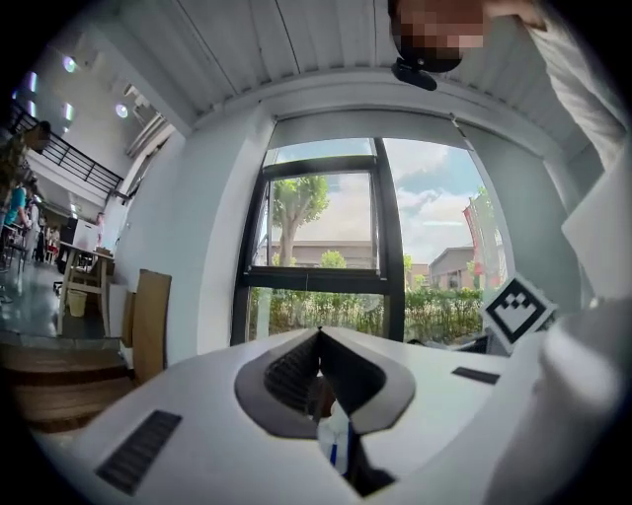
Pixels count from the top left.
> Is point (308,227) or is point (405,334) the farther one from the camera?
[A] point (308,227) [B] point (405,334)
A
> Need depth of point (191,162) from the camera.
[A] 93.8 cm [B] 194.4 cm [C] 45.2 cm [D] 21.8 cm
A
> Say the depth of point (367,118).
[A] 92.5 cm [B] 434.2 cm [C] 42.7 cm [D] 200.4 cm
A
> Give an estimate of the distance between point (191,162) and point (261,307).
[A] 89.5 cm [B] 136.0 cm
B
